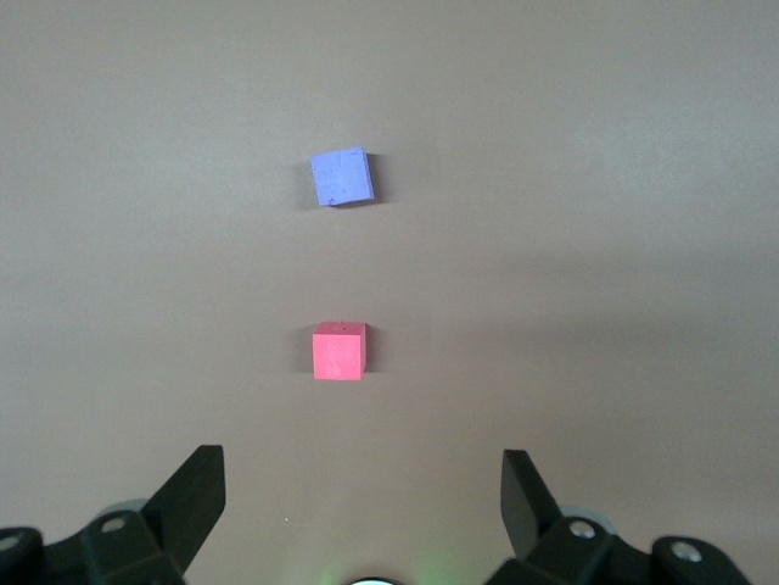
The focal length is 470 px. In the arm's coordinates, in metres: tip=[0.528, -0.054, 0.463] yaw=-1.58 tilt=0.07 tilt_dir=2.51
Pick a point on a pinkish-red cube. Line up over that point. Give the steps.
Pinkish-red cube: at (340, 352)
Going straight down, the gripper lands at: (400, 293)
Gap right in the image ~ -0.074 m
Gap up in the image ~ -0.066 m
Image right, in the arm's axes = (cos(yaw), sin(yaw)) = (cos(-1.58), sin(-1.58)) = (-0.009, -1.000)
Image up, in the arm's axes = (-sin(yaw), cos(yaw)) = (1.000, -0.009)
Move = gap right * image right + gap up * image up = -0.074 * (-0.009, -1.000) + (-0.066) * (1.000, -0.009) = (-0.065, 0.075) m
New position = tip + move = (0.528, -0.054) + (-0.065, 0.075) = (0.463, 0.021) m
Length of the move = sqrt((-0.065)**2 + 0.075**2) = 0.099 m
Lined up already (within 0.02 m)? 0.099 >= 0.02, so no
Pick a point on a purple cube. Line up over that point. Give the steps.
Purple cube: at (342, 178)
Going straight down, the gripper lands at: (400, 293)
Gap right in the image ~ -0.062 m
Gap up in the image ~ 0.143 m
Image right, in the arm's axes = (cos(yaw), sin(yaw)) = (cos(-1.58), sin(-1.58)) = (-0.009, -1.000)
Image up, in the arm's axes = (-sin(yaw), cos(yaw)) = (1.000, -0.009)
Move = gap right * image right + gap up * image up = -0.062 * (-0.009, -1.000) + 0.143 * (1.000, -0.009) = (0.144, 0.061) m
New position = tip + move = (0.528, -0.054) + (0.144, 0.061) = (0.672, 0.007) m
Length of the move = sqrt(0.144**2 + 0.061**2) = 0.156 m
Lined up already (within 0.02 m)? 0.156 >= 0.02, so no
